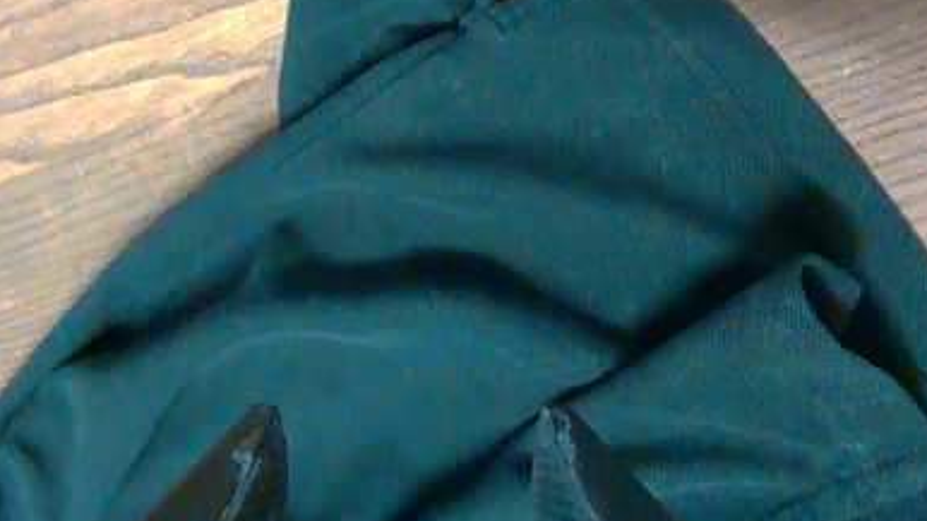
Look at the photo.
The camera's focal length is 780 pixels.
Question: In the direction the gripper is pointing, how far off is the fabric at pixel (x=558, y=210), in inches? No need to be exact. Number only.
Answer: 5

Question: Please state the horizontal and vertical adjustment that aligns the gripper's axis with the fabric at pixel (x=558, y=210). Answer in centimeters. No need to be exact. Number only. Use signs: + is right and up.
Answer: [4, -3]

